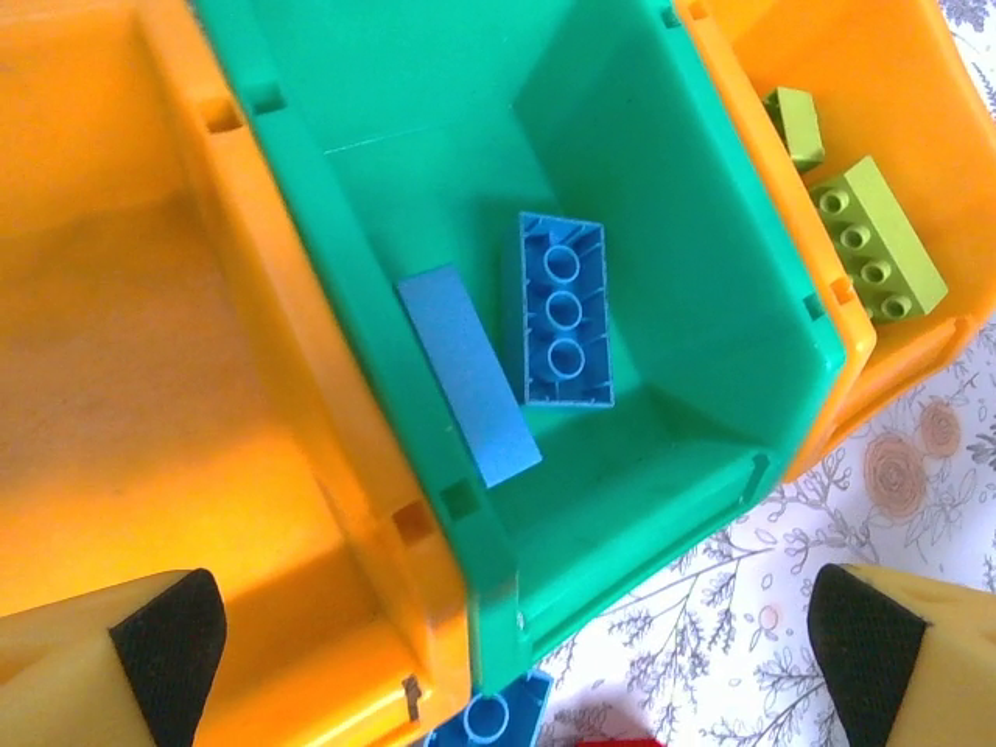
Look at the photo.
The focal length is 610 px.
(1) Would panning the wrist camera slightly left bring the orange container near 192,424 nearer the image centre?
Solution: Yes
(2) Between the blue lego near 464,364 and the lime green lego near 890,268, which would max() with key set to pixel x return, the blue lego near 464,364 or the lime green lego near 890,268?
Solution: The lime green lego
(3) Wiping the photo from its left edge toward its right edge, which gets reached sooner, the blue lego near 464,364 or the lime green lego near 890,268?
Solution: The blue lego
